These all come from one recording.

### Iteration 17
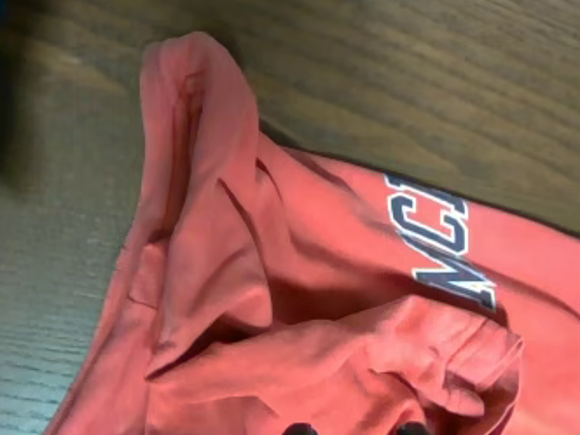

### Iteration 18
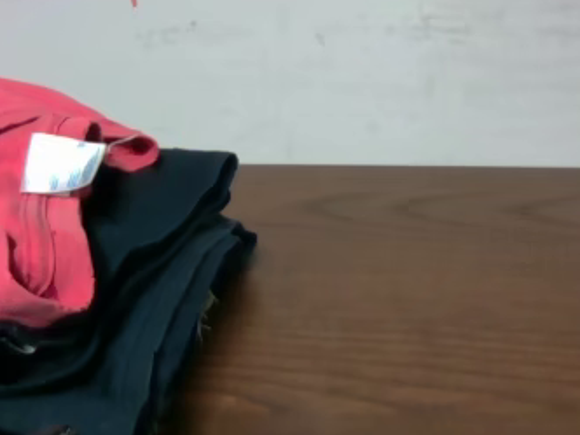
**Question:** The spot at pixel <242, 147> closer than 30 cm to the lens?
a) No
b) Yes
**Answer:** a)

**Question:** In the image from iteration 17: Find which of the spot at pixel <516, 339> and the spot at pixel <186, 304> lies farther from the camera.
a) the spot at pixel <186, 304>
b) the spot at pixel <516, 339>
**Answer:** b)

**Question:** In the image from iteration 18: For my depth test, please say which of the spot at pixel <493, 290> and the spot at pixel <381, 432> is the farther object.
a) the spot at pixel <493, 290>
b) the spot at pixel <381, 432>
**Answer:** a)

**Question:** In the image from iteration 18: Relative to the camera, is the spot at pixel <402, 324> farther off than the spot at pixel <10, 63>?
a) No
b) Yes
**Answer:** a)

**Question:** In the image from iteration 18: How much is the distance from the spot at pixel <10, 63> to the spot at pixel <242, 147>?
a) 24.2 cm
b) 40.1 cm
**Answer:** a)

